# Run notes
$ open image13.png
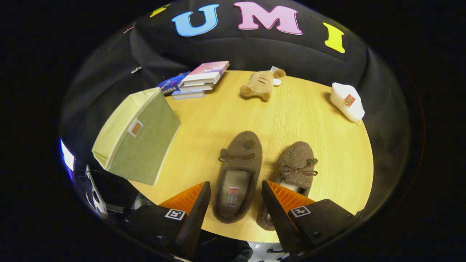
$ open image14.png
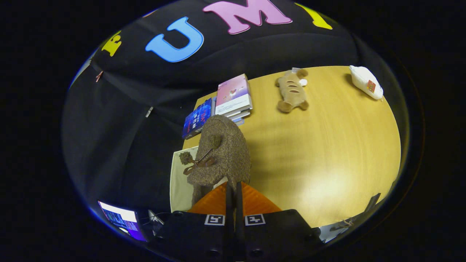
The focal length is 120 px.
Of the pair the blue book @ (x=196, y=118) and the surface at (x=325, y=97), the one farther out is the blue book @ (x=196, y=118).
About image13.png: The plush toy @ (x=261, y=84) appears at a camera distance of forty centimetres.
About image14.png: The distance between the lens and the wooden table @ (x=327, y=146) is thirty centimetres.
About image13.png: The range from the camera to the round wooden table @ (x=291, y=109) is thirty-eight centimetres.
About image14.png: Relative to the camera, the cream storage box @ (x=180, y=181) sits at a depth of thirty-seven centimetres.
